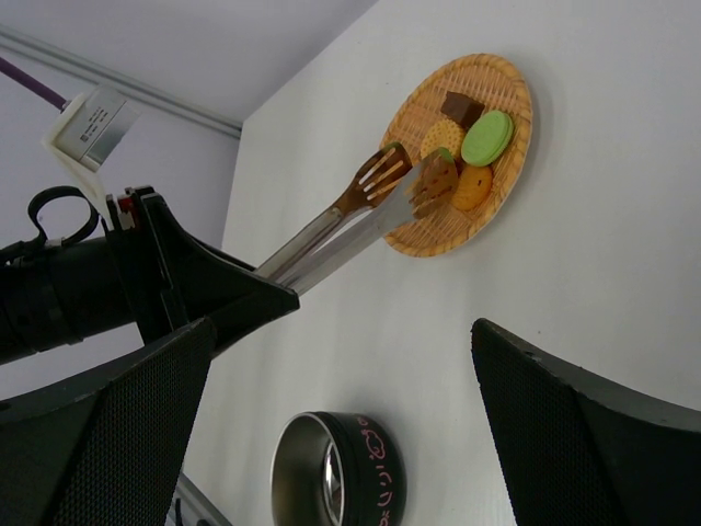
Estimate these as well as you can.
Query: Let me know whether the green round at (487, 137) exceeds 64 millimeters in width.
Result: No
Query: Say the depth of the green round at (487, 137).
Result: 326 millimeters
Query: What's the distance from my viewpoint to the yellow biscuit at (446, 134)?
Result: 371 millimeters
